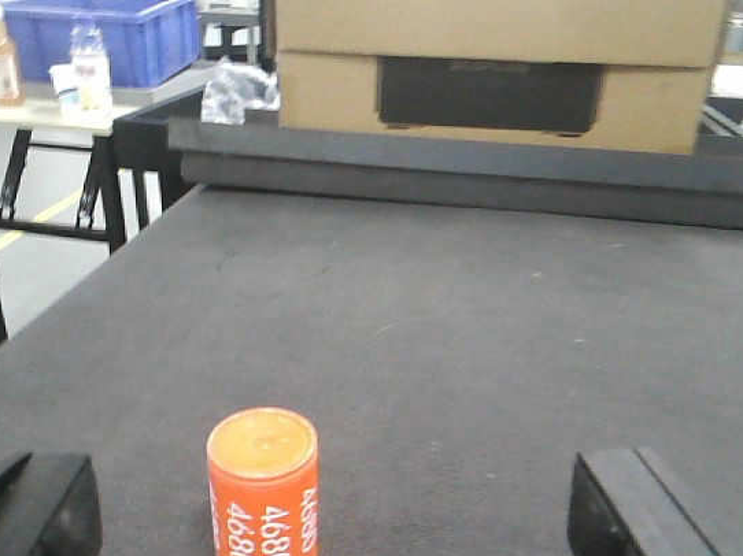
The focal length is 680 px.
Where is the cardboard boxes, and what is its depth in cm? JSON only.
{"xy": [495, 70], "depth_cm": 73.9}
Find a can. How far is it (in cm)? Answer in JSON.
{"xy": [263, 512], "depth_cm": 27.6}
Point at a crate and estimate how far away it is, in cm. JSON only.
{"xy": [132, 34], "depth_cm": 138.8}
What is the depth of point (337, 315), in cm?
55.6
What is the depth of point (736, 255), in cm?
67.7
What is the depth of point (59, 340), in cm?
52.2
